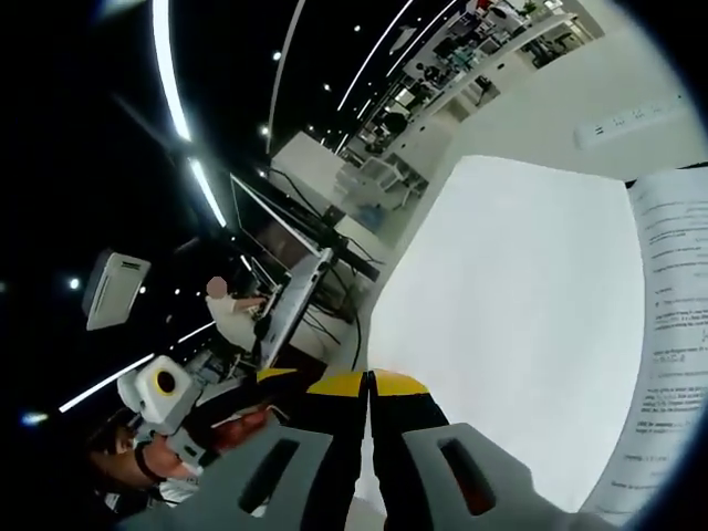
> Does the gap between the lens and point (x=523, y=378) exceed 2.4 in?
Yes
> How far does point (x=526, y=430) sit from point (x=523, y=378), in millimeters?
That's roughly 43 mm.
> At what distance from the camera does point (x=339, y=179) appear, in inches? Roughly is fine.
148 in from the camera.
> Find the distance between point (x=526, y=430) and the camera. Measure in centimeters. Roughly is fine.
Its depth is about 10 cm.
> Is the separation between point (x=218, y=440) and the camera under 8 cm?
No
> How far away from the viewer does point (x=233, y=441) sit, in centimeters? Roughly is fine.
Around 18 cm.
